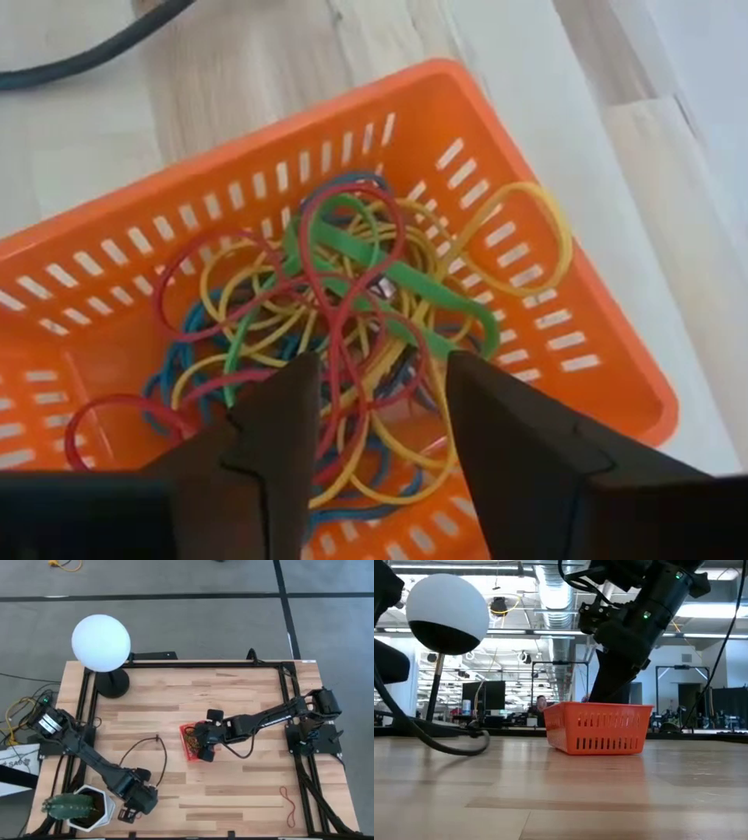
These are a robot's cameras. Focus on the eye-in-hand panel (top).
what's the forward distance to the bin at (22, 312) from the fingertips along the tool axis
It's 0.025 m.

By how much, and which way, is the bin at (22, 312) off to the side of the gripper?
For the bin at (22, 312): 0.093 m left.

